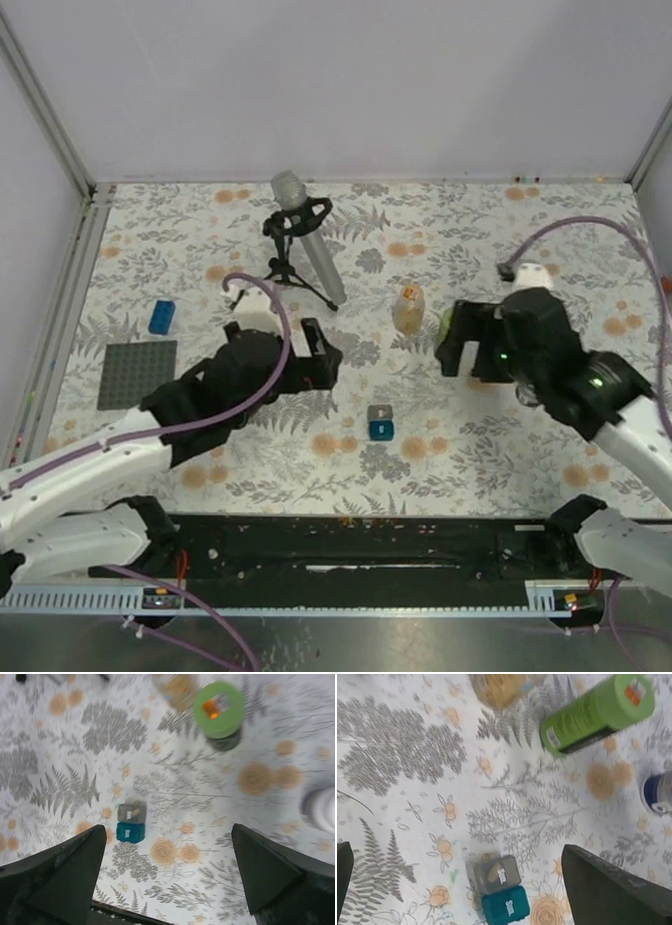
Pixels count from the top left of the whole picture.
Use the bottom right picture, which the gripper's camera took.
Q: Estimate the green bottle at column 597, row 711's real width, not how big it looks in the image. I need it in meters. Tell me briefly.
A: Somewhere near 0.045 m.
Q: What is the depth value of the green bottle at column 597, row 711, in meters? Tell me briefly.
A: Around 0.322 m.
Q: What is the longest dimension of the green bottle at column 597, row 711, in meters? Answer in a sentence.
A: It's 0.117 m long.
